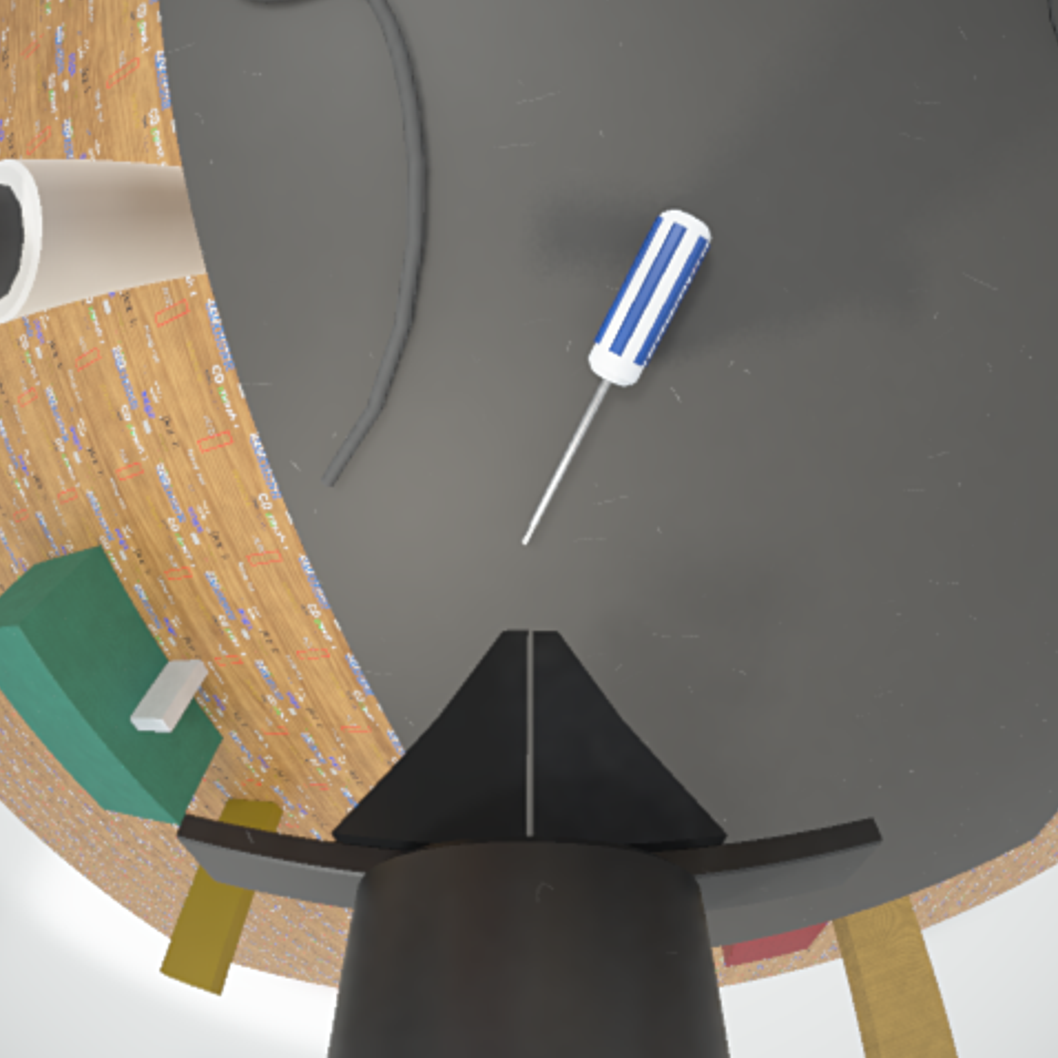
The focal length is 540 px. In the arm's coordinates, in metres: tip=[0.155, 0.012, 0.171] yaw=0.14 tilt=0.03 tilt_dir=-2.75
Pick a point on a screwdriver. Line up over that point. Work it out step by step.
Screwdriver: pixel (638, 319)
Spot straight below the gripper: (538, 474)
Offset right in the image: about 0.034 m
Offset up in the image: about 0.070 m
Image right, in the arm's axes = (cos(yaw), sin(yaw)) = (cos(0.14), sin(0.14)) = (0.990, 0.140)
Image up, in the arm's axes = (-sin(yaw), cos(yaw)) = (-0.140, 0.990)
Move = offset right * image right + offset up * image up = 0.034 * (0.990, 0.140) + 0.070 * (-0.140, 0.990) = (0.024, 0.074) m
Goal = tip + move = (0.155, 0.012) + (0.024, 0.074) = (0.179, 0.086) m
Distance to move = sqrt(0.024^2 + 0.074^2) = 0.078 m
Lined up already (within 0.02 m)? 0.078 >= 0.02, so no
